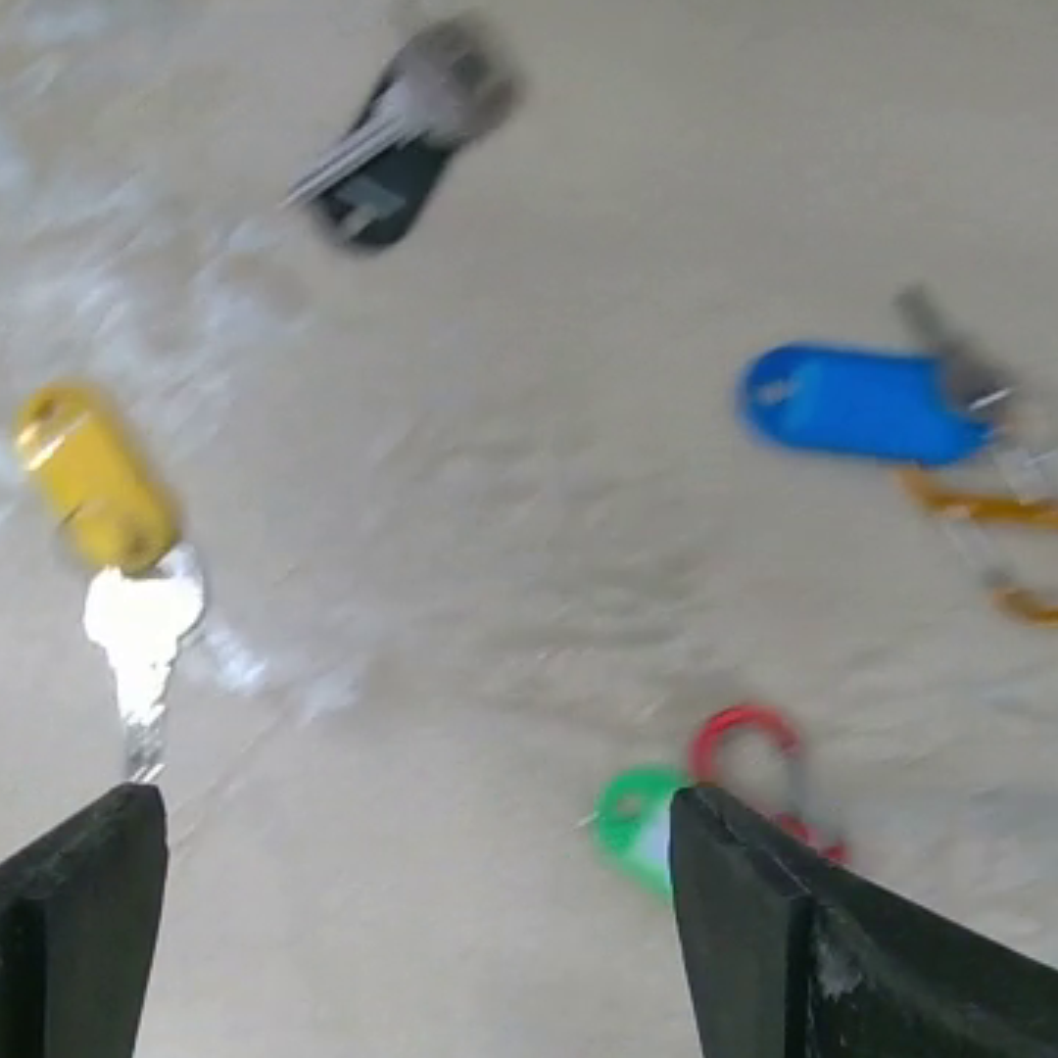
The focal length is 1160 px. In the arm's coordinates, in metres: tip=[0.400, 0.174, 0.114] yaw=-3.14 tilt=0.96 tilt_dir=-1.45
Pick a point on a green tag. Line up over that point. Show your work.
Green tag: pixel (636, 800)
Spot straight below the gripper: (500, 783)
Offset right in the image ≈ 0.028 m
Offset up in the image ≈ -0.003 m
Image right, in the arm's axes = (cos(yaw), sin(yaw)) = (cos(-3.14), sin(-3.14)) = (-1.000, -0.002)
Image up, in the arm's axes = (-sin(yaw), cos(yaw)) = (0.002, -1.000)
Move = offset right × image right + offset up × image up = 0.028 × (-1.000, -0.002) + (-0.003) × (0.002, -1.000) = (-0.028, 0.003) m
Goal = tip + move = (0.400, 0.174) + (-0.028, 0.003) = (0.372, 0.177) m
Distance to move = √((-0.028)² + 0.003²) = 0.028 m
Lined up before moving (within 0.02 m)? 0.028 ≥ 0.02, so no
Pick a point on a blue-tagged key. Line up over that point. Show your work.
Blue-tagged key: pixel (853, 404)
Spot straight below the gripper: (500, 783)
Offset right in the image ≈ 0.072 m
Offset up in the image ≈ 0.076 m
Image right, in the arm's axes = (cos(yaw), sin(yaw)) = (cos(-3.14), sin(-3.14)) = (-1.000, -0.002)
Image up, in the arm's axes = (-sin(yaw), cos(yaw)) = (0.002, -1.000)
Move = offset right × image right + offset up × image up = 0.072 × (-1.000, -0.002) + 0.076 × (0.002, -1.000) = (-0.072, -0.076) m
Goal = tip + move = (0.400, 0.174) + (-0.072, -0.076) = (0.328, 0.098) m
Distance to move = √((-0.072)² + (-0.076)²) = 0.105 m
Lined up before moving (within 0.02 m)? 0.105 ≥ 0.02, so no
